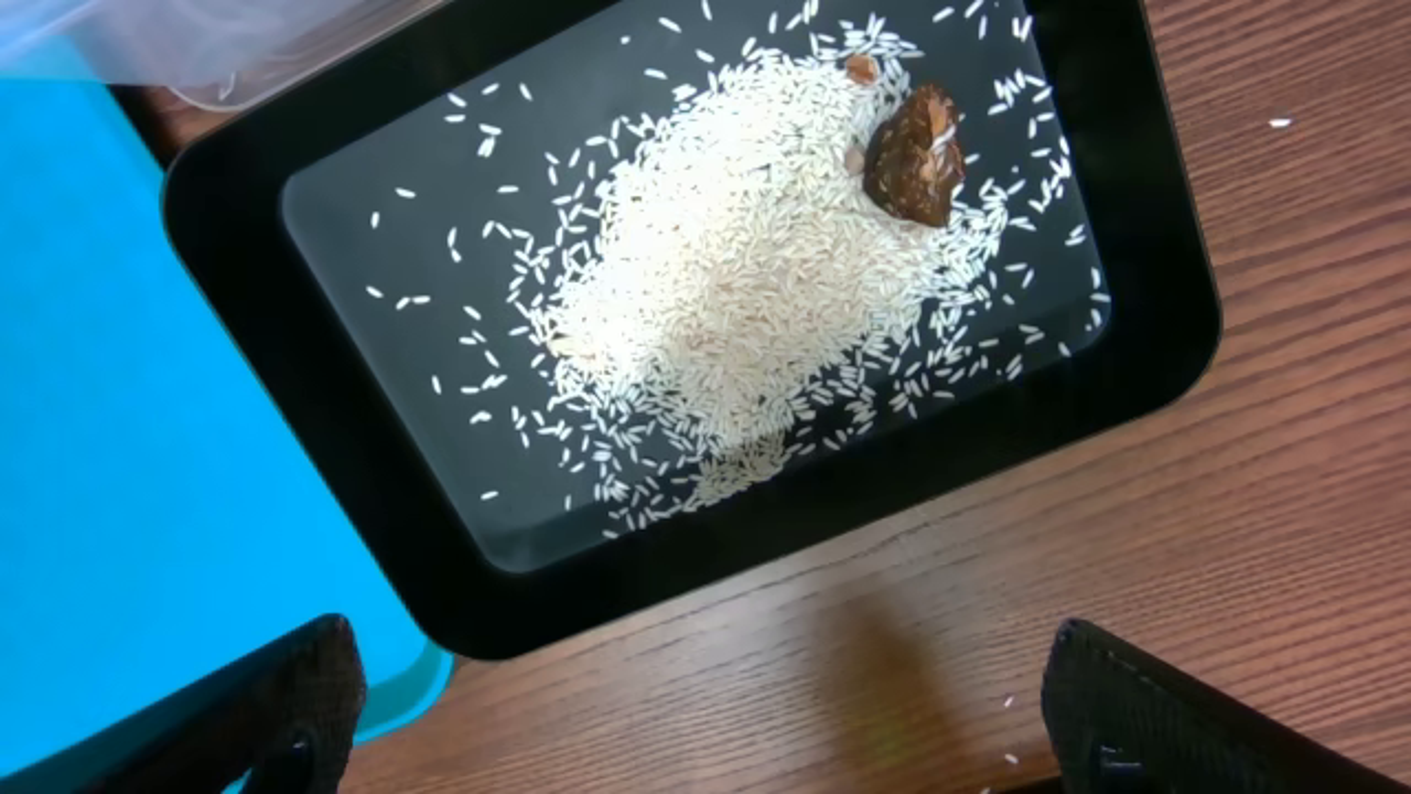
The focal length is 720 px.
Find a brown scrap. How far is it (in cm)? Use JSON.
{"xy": [913, 153], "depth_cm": 20.1}
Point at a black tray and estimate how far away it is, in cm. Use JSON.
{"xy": [243, 210], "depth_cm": 22.6}
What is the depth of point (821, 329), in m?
0.24
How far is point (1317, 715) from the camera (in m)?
0.29
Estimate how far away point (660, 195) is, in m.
0.23
